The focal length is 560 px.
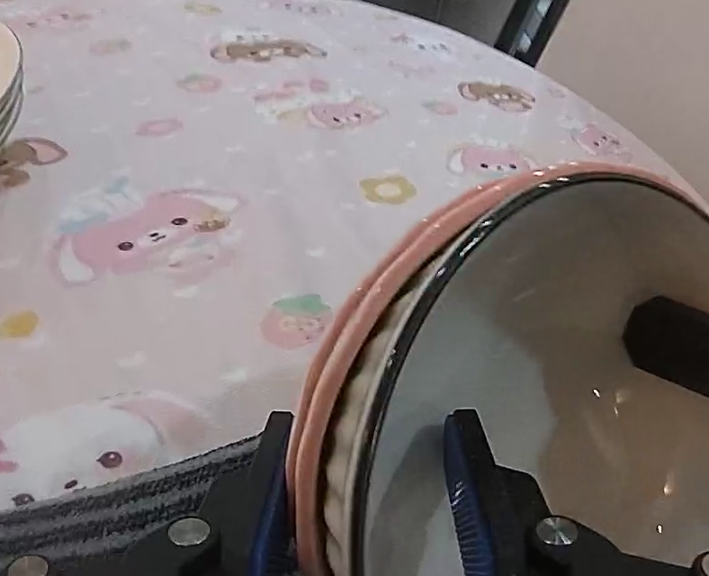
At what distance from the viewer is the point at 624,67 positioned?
0.61 m

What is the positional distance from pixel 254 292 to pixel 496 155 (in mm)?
230

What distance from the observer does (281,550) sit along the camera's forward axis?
85 mm

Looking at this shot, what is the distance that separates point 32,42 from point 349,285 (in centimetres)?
29.8

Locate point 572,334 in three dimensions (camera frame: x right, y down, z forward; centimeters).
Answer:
(5.3, 1.1, 12.6)

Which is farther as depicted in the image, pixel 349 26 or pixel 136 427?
pixel 349 26

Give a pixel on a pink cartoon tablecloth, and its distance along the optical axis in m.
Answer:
(197, 180), 0.266 m

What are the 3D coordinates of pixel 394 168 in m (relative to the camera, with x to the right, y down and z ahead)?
(0.024, -0.071, 0.325)

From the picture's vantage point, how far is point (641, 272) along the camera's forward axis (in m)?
0.12

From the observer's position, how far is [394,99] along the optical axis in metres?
0.39

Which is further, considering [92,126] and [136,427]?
[92,126]

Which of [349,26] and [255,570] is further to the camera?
[349,26]

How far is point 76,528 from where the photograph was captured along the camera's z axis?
13.3 cm

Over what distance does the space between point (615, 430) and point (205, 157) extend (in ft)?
0.77

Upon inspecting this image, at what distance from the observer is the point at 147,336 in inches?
7.77

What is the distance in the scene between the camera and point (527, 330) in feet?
0.40

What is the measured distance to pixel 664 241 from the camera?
117 millimetres

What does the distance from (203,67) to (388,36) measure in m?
0.21
